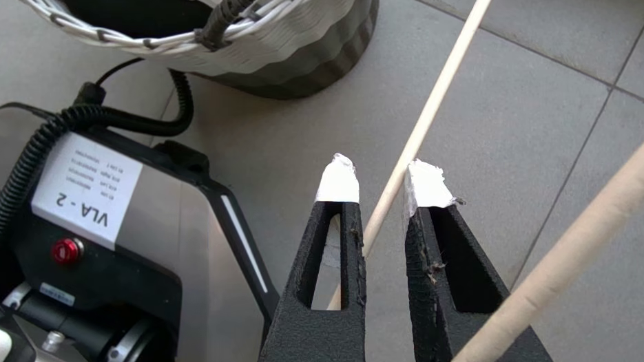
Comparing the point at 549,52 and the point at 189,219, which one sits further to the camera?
the point at 549,52

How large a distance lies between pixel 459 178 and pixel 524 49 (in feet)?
0.68

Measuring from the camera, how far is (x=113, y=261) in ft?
1.57

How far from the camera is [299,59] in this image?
48.0 centimetres

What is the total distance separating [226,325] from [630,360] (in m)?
0.58

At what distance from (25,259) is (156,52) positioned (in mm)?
302

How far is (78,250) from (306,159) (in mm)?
331

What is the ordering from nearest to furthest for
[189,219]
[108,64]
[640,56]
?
[189,219], [640,56], [108,64]

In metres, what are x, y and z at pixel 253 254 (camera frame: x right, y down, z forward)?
(-0.075, 0.083, 0.503)

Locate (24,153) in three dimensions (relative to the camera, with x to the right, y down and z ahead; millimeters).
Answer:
(-293, -27, 456)

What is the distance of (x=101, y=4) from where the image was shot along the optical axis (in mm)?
383

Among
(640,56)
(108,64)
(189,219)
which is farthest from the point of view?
(108,64)

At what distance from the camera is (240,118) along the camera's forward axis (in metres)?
0.71

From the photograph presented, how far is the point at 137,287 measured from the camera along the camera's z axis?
1.563 feet

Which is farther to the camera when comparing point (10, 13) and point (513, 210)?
point (10, 13)

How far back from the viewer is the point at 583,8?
623 millimetres

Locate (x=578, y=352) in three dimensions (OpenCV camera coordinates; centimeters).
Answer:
(37.6, 25.2, 63.2)

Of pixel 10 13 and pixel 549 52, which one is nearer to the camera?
pixel 549 52

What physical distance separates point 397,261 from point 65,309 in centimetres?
43.1

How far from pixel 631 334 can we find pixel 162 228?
0.65 meters

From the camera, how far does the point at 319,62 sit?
0.54 m

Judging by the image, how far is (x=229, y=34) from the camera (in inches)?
13.52

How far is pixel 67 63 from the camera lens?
2.471 ft
